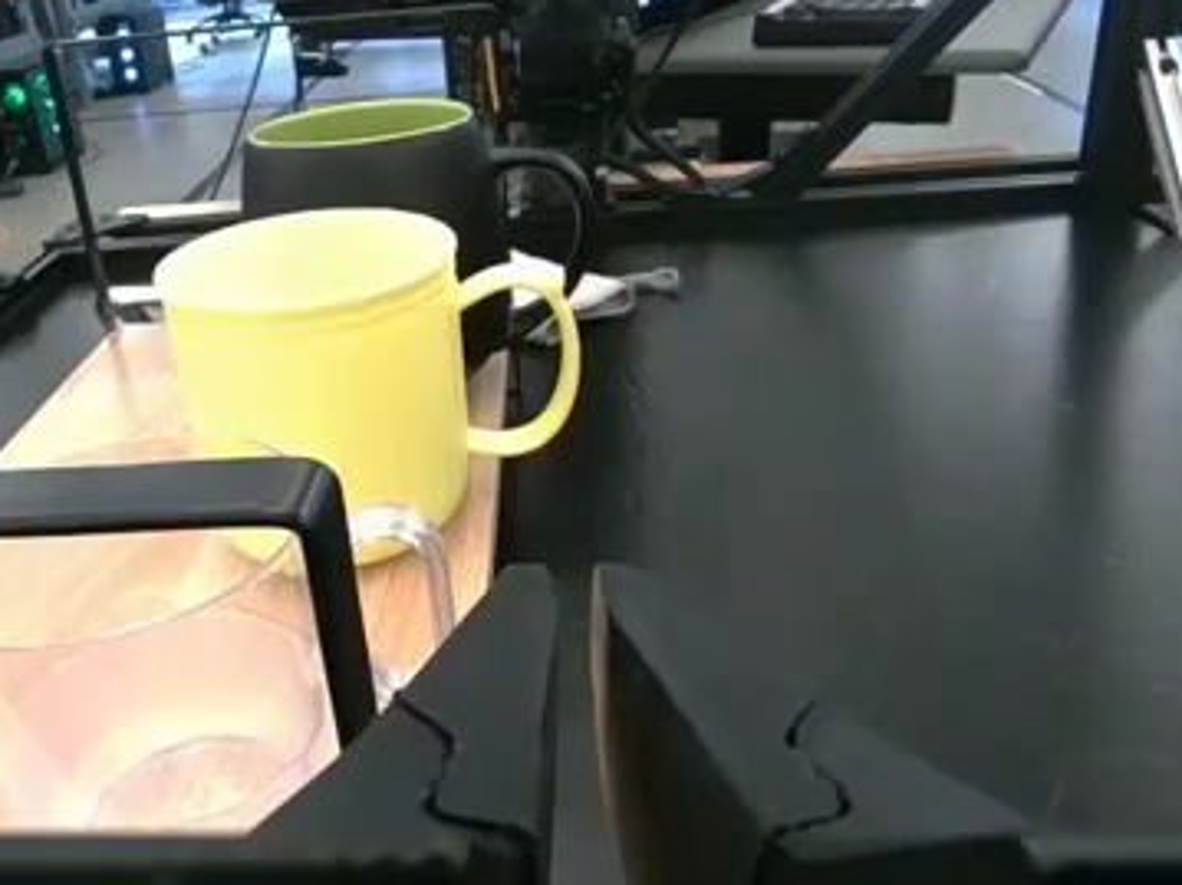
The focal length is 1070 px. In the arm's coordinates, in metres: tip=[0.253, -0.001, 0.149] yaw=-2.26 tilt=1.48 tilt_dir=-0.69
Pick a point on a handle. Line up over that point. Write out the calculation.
Handle: at (479, 287)
Going straight down, the gripper lands: below the image
Error right in the image: about -0.012 m
Error up in the image: about 0.214 m
Image right, in the arm's axes = (cos(yaw), sin(yaw)) = (cos(-2.26), sin(-2.26)) = (-0.636, -0.772)
Image up, in the arm's axes = (-sin(yaw), cos(yaw)) = (0.772, -0.636)
Move = error right * image right + error up * image up = -0.012 * (-0.636, -0.772) + 0.214 * (0.772, -0.636) = (0.173, -0.127) m
New position = tip + move = (0.253, -0.001) + (0.173, -0.127) = (0.426, -0.128) m
Distance to move = sqrt(0.173^2 + (-0.127)^2) = 0.215 m
Lined up before moving (within 0.02 m)? 0.215 >= 0.02, so no
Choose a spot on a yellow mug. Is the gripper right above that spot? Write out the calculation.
Yellow mug: at (317, 297)
Going straight down, the gripper lands: below the image
Error right in the image: about -0.054 m
Error up in the image: about 0.182 m
Image right, in the arm's axes = (cos(yaw), sin(yaw)) = (cos(-2.26), sin(-2.26)) = (-0.636, -0.772)
Image up, in the arm's axes = (-sin(yaw), cos(yaw)) = (0.772, -0.636)
Move = error right * image right + error up * image up = -0.054 * (-0.636, -0.772) + 0.182 * (0.772, -0.636) = (0.175, -0.074) m
New position = tip + move = (0.253, -0.001) + (0.175, -0.074) = (0.428, -0.075) m
Distance to move = sqrt(0.175^2 + (-0.074)^2) = 0.190 m
Lined up (within 0.02 m)? 0.190 >= 0.02, so no
